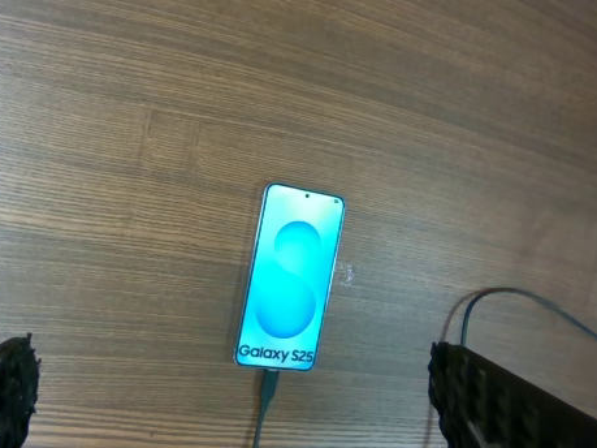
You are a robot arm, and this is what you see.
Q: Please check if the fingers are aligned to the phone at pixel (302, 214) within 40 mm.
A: no
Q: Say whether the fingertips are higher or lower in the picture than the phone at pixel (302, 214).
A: lower
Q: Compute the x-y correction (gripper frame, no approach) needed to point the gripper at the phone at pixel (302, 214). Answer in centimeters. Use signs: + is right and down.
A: 4.9, 7.7
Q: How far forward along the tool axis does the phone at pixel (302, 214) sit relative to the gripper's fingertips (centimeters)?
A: 23.5
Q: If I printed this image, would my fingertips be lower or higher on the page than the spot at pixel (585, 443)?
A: higher
